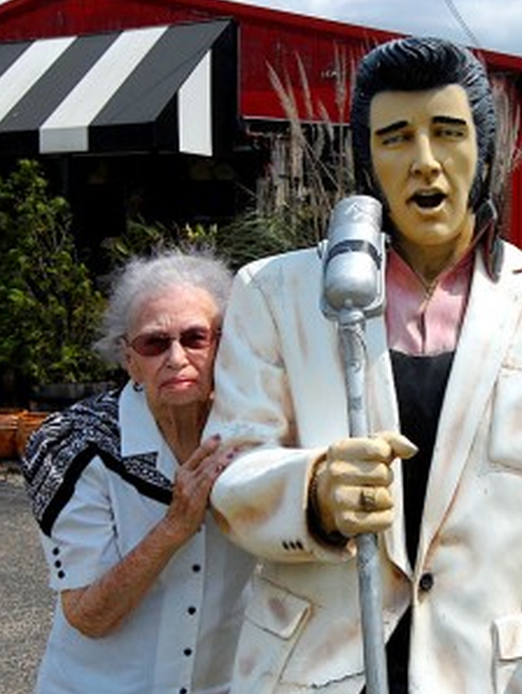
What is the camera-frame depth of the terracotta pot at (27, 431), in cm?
877.3
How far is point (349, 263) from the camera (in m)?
1.545
